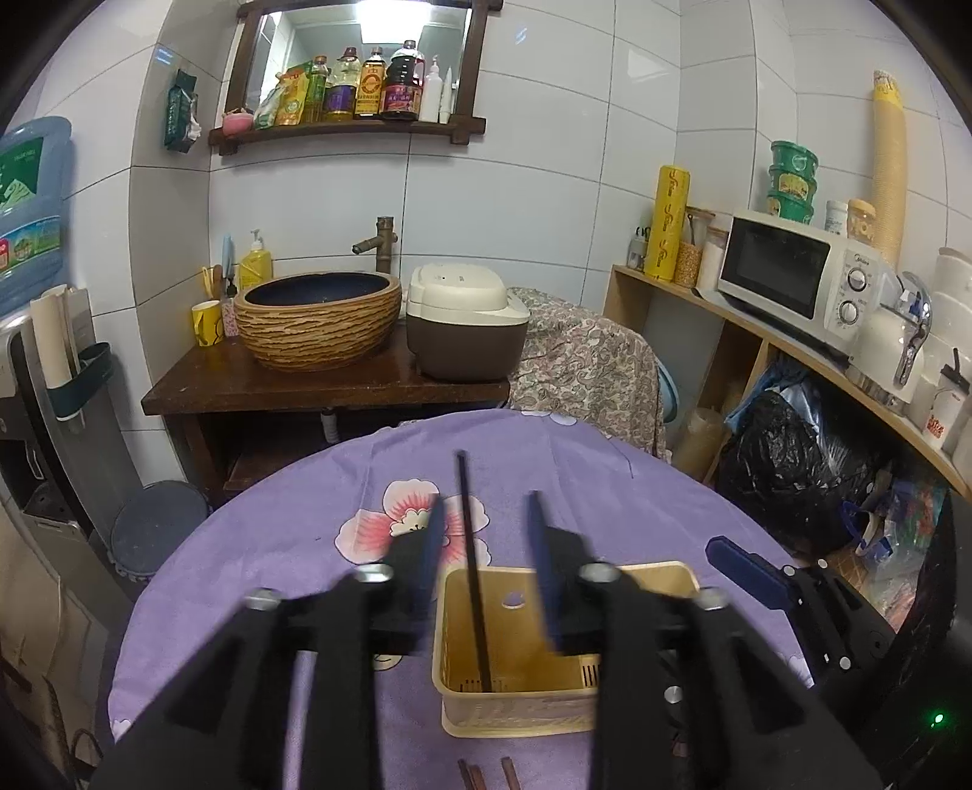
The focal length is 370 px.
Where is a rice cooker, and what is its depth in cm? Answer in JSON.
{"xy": [463, 324], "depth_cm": 61.1}
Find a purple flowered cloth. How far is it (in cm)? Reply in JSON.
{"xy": [288, 536], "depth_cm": 33.6}
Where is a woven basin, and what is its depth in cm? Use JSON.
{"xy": [302, 322], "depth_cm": 59.1}
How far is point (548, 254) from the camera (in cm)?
108.6
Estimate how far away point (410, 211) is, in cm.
92.0
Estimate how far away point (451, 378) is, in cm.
69.3
